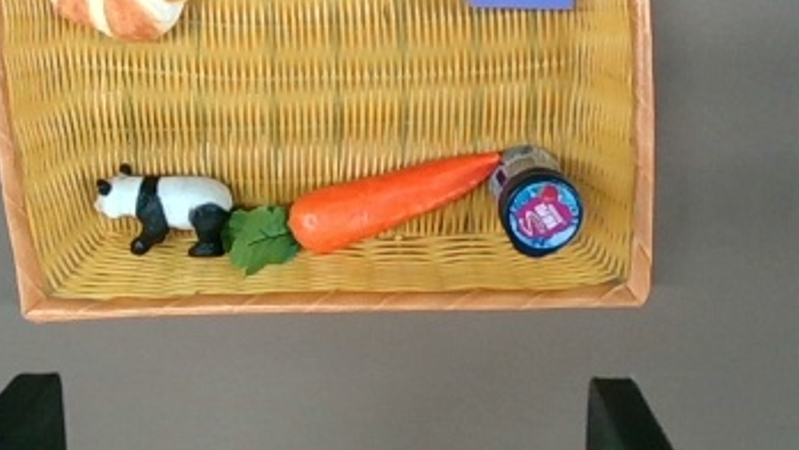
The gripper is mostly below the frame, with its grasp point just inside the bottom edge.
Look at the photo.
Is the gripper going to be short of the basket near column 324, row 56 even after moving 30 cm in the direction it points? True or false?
True.
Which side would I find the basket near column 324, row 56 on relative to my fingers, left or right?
Left.
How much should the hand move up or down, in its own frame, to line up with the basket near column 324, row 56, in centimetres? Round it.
Up: 5 cm.
